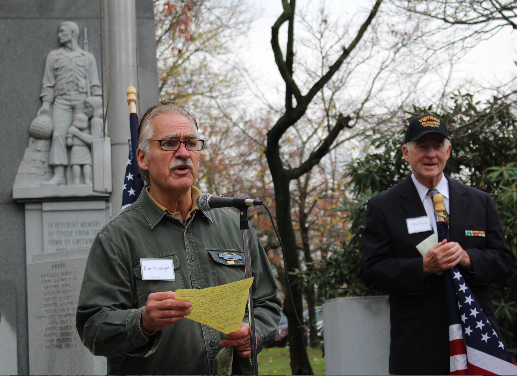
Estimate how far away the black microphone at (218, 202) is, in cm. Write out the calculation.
Edge pixels: (197, 207), (261, 201)
Real size parallel to the image plane ≈ 26.7 cm
Size in the image = √((261 − 197)² + (207 − 201)²) = 64 px
Focal length ≈ 520 px
Depth = focal length × real size / size in the image = 520 × 26.7 / 64 = 216.9 cm
